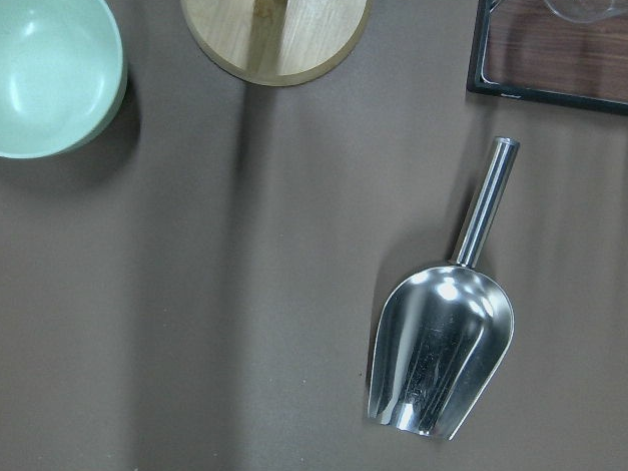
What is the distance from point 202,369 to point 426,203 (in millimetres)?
225

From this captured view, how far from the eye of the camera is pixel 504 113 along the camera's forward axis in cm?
37.5

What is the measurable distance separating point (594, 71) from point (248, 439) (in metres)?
0.406

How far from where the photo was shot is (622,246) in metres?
0.381

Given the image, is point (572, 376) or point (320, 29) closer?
point (320, 29)

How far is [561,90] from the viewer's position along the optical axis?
0.367 meters

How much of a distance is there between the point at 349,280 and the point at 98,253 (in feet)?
0.661

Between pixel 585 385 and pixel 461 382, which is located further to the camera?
pixel 585 385

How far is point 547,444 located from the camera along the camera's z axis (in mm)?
386

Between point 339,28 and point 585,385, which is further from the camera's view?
point 585,385

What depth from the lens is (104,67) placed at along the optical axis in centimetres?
35.4

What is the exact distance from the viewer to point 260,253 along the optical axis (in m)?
0.374

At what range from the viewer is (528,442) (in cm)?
38.6

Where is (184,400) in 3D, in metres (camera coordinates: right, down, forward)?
(-0.105, 0.133, 0.376)

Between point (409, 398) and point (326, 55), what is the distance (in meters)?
0.277

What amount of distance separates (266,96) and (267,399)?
0.245m

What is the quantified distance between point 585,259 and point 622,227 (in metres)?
0.040

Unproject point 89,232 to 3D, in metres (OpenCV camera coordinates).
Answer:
(-0.178, -0.002, 0.369)

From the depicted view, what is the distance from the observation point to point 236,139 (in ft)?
1.214

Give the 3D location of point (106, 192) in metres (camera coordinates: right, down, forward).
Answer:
(-0.165, -0.034, 0.369)

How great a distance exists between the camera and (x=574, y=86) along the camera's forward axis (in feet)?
1.202
